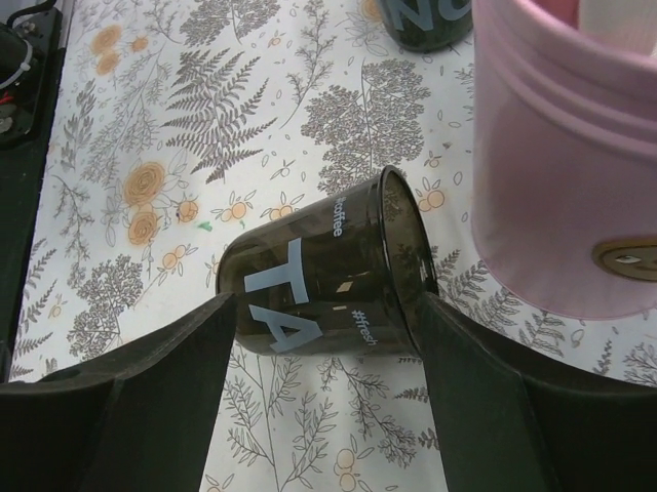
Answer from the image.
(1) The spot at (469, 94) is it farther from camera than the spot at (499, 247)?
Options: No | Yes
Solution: Yes
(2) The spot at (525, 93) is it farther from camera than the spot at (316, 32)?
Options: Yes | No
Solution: No
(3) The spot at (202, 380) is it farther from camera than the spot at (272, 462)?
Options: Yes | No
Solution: No
